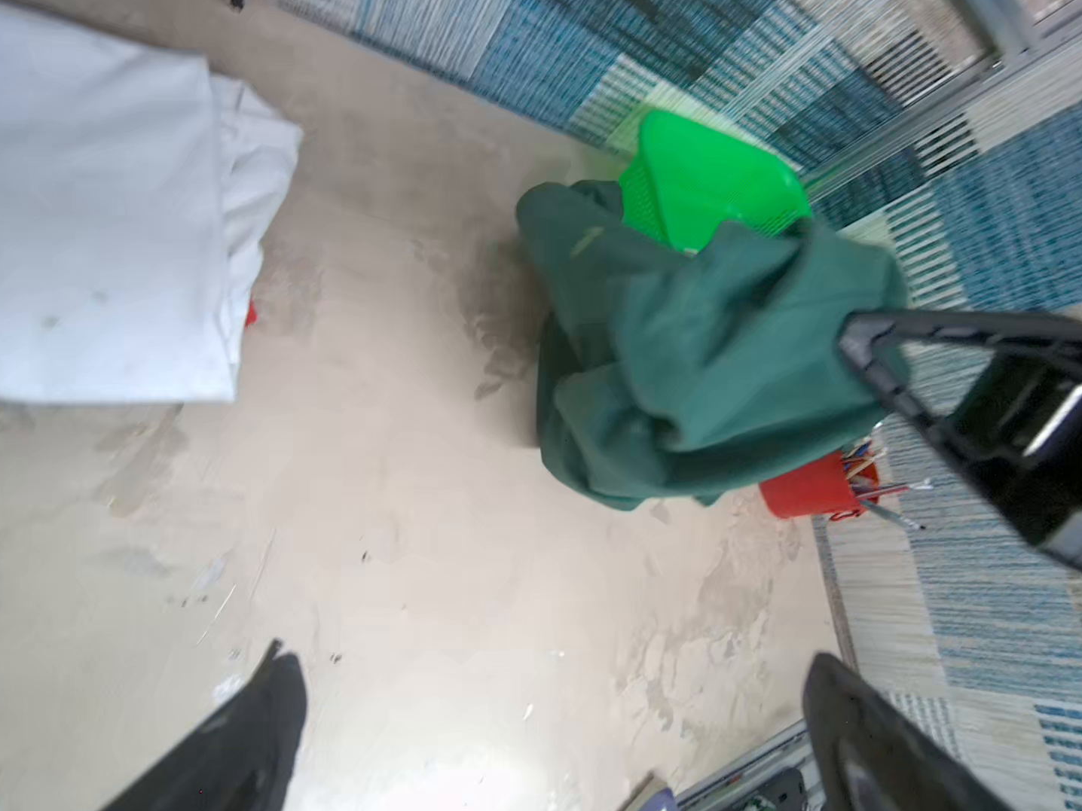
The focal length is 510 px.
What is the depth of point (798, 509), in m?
0.67
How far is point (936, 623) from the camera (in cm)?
65.4
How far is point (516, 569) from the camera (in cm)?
45.3
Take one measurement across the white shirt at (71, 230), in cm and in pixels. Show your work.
Physical size ≈ 21.8 cm
Opposite edges: (63, 404), (81, 28)
Size in the image = √((81 - 63)² + (404 - 28)²) = 376 px
